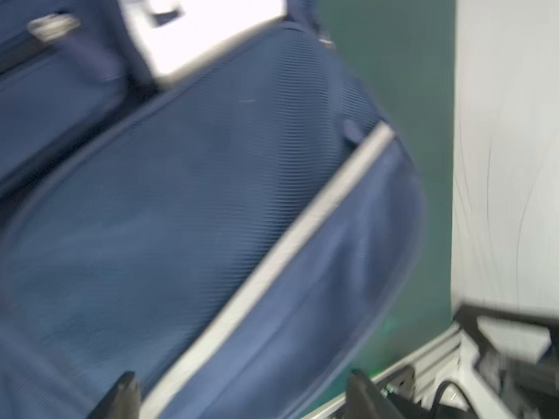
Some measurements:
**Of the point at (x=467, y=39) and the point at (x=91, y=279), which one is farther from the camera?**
the point at (x=467, y=39)

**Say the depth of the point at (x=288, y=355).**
19.5 centimeters

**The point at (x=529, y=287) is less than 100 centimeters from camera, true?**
yes

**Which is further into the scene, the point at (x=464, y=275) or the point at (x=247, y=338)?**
the point at (x=464, y=275)

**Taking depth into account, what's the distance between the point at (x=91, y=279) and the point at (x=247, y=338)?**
8.4 centimeters

